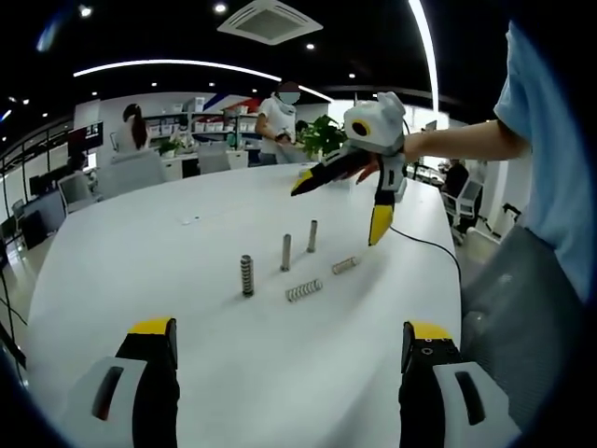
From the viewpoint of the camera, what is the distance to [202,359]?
0.152 m

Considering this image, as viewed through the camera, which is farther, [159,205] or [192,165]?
[192,165]

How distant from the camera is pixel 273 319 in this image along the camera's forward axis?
0.214 meters

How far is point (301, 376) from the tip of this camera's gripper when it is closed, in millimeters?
85

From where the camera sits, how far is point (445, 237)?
454 mm

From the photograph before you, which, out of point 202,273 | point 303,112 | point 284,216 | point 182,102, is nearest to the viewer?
point 202,273

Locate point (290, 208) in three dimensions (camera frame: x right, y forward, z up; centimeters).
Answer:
(-1.0, 55.6, 6.6)

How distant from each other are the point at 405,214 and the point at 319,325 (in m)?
0.555

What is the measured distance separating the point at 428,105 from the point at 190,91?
676.7 centimetres

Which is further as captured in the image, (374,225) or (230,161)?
(230,161)

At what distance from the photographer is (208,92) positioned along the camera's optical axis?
4.461 metres

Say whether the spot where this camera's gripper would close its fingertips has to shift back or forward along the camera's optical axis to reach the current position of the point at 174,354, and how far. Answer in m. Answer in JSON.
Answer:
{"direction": "back", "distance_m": 0.039}

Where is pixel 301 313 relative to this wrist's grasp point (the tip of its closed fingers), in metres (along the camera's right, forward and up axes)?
(0.006, 0.110, -0.040)

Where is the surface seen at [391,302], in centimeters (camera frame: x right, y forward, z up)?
(13.7, 24.1, -10.0)

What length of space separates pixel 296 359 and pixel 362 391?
0.245 ft

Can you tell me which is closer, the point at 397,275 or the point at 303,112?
the point at 397,275

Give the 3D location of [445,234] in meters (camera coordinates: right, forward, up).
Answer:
(0.463, 0.472, -0.008)

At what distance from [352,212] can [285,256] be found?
35.1 cm

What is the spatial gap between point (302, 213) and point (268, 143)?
1.250 metres

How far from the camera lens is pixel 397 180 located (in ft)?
0.706

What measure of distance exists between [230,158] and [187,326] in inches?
128.59

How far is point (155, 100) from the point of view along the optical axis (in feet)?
11.390

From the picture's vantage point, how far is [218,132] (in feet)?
16.595

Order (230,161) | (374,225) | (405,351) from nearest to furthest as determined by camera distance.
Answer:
(405,351) → (374,225) → (230,161)

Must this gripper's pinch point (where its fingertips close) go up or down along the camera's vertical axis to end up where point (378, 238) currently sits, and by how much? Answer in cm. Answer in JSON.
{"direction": "up", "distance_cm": 5.1}

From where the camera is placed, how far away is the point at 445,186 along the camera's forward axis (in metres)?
2.117

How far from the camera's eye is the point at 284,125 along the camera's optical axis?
4.837 ft
